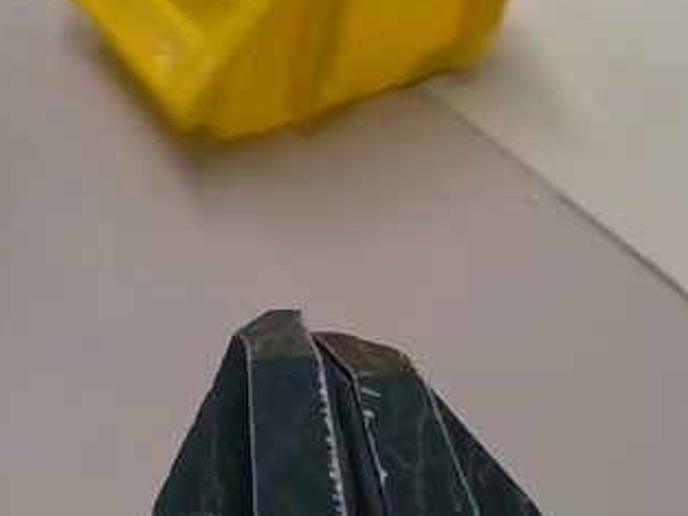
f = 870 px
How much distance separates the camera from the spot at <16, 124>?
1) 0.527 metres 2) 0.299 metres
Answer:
2
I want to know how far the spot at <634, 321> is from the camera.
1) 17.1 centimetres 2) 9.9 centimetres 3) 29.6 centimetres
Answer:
3
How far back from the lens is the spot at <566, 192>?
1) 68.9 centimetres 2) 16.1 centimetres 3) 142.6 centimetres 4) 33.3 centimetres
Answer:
4
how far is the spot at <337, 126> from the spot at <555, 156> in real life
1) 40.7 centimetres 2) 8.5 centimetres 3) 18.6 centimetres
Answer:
2
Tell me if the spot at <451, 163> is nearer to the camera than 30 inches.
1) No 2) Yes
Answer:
2
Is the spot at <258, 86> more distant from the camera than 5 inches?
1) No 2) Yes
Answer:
2
